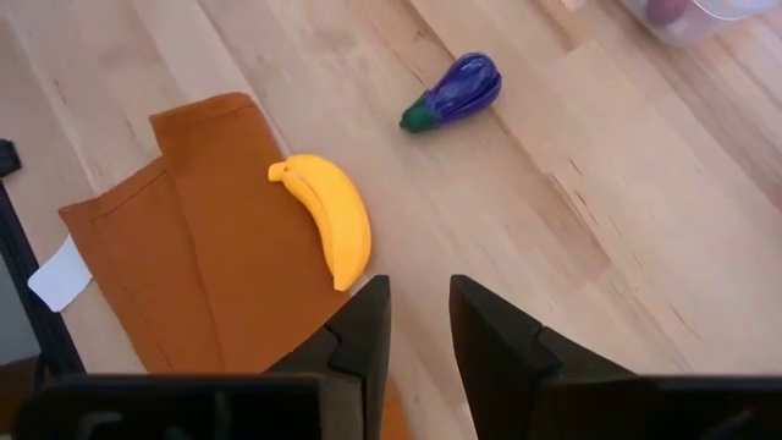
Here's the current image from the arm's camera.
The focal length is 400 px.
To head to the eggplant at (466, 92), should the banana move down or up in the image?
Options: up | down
up
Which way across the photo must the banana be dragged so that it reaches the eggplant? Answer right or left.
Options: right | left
right
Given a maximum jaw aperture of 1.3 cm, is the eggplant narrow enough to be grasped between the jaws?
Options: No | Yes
No
